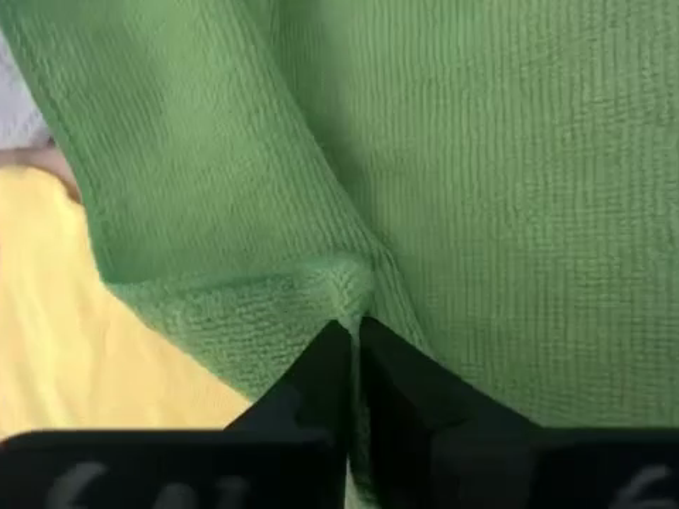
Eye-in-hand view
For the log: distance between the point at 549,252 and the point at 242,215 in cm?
Roughly 9 cm in a straight line.
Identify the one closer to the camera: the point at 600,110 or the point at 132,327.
The point at 600,110.
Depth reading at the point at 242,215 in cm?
Maybe 14 cm.
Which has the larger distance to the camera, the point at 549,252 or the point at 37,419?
The point at 37,419 is more distant.
